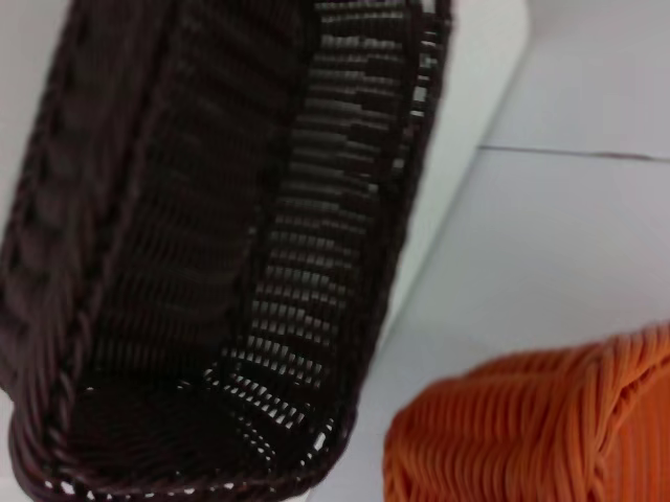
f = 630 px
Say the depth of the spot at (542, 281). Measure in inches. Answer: About 22.1 inches
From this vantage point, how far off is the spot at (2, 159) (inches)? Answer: About 10.6 inches
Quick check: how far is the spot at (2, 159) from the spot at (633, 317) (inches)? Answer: About 18.1 inches
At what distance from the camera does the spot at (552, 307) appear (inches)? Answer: About 21.4 inches
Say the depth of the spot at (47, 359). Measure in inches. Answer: About 7.8 inches
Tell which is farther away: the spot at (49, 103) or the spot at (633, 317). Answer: The spot at (633, 317)
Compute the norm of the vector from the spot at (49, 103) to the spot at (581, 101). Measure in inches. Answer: About 21.4 inches
